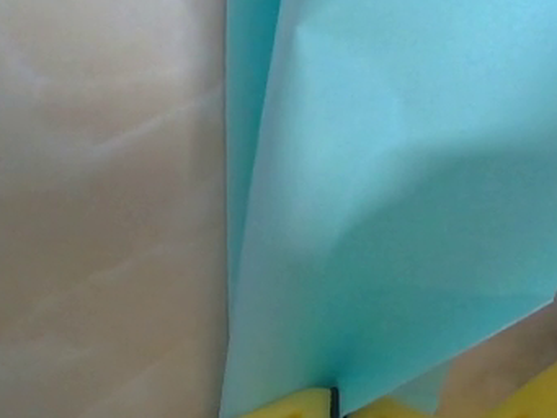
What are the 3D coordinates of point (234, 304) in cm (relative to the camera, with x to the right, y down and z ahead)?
(-0.6, 1.2, 8.4)

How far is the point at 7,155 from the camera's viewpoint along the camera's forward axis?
2.74 inches

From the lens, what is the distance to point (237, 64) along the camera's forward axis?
0.079 metres

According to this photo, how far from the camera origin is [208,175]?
0.081m

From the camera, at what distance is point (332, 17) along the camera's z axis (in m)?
0.067

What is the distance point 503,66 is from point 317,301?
3.4 centimetres

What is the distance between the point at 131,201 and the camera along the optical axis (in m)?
0.077

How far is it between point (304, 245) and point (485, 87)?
0.027 m

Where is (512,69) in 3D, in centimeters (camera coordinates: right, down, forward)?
(2.5, -1.5, 6.6)

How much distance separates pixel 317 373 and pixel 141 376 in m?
0.022

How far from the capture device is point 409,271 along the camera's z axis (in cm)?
7.5

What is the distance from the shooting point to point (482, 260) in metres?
0.074

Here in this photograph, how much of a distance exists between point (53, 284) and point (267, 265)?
2.4cm

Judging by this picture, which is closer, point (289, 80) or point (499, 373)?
point (289, 80)

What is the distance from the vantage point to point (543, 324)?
0.120 m

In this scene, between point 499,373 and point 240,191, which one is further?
point 499,373

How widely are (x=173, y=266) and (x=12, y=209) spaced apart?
0.020 m

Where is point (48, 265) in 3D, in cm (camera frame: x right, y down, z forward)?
(-2.5, 0.6, 7.4)

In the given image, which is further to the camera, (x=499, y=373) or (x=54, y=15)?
(x=499, y=373)

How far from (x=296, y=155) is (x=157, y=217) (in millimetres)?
19

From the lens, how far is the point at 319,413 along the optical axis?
0.266ft
